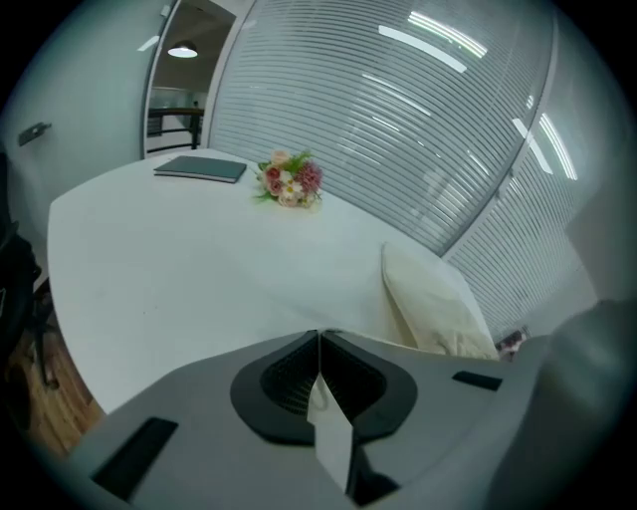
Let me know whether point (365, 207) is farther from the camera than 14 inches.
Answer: Yes
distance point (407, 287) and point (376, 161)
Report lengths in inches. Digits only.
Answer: 14.9
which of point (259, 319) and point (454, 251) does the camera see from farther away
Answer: point (454, 251)
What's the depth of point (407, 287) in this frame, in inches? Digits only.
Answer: 9.7
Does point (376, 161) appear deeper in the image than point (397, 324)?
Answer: Yes
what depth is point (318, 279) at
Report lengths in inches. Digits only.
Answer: 7.6
